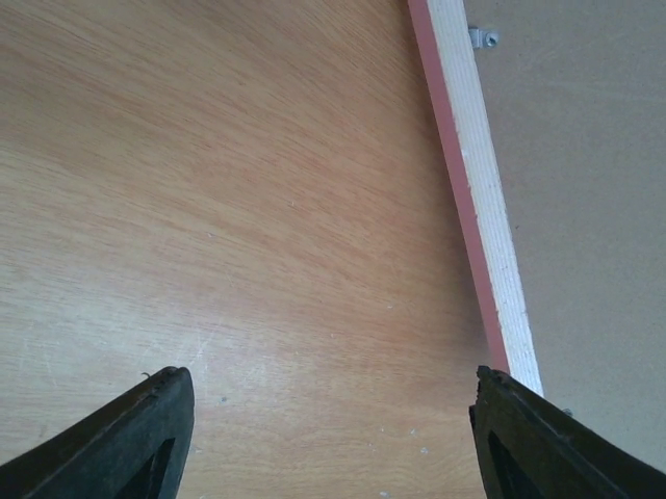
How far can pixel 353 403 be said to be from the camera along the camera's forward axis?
0.881 feet

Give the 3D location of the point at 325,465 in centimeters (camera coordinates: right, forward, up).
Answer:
(-0.3, 27.1, -14.7)

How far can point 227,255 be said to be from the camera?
0.638 ft

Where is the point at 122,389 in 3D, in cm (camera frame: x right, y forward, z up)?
(-9.5, 18.6, -6.6)

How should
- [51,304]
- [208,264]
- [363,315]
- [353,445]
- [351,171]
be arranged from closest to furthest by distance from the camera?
[51,304] → [208,264] → [351,171] → [363,315] → [353,445]

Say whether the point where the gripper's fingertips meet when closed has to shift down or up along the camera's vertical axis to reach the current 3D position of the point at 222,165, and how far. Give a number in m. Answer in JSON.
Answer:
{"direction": "up", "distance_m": 0.070}

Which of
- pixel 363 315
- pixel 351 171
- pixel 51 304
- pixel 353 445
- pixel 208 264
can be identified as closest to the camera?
pixel 51 304

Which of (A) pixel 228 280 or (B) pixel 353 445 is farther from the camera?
(B) pixel 353 445

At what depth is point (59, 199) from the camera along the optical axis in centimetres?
15.4

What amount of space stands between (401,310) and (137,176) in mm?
176

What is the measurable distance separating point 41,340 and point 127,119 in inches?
3.77

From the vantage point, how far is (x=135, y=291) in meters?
0.177

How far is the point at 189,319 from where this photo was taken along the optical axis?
19.4 cm

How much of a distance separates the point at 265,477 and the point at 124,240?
17.0cm

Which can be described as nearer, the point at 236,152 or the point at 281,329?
the point at 236,152

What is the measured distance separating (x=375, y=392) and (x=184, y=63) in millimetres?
225

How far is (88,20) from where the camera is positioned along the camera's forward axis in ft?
0.471

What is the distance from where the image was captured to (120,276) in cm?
17.2

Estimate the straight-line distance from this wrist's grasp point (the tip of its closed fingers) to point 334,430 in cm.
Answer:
19.3

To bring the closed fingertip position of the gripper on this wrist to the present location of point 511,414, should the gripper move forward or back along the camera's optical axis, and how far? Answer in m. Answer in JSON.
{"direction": "back", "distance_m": 0.022}

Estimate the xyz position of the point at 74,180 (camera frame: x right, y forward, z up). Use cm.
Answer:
(-9.7, 15.4, 2.5)

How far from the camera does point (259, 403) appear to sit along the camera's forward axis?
0.229 meters

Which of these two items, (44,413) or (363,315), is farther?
(363,315)

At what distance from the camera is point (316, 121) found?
0.653ft

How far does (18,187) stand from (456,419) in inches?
13.23

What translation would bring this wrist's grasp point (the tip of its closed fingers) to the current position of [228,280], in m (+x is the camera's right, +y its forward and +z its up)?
(-0.050, 0.103, 0.017)
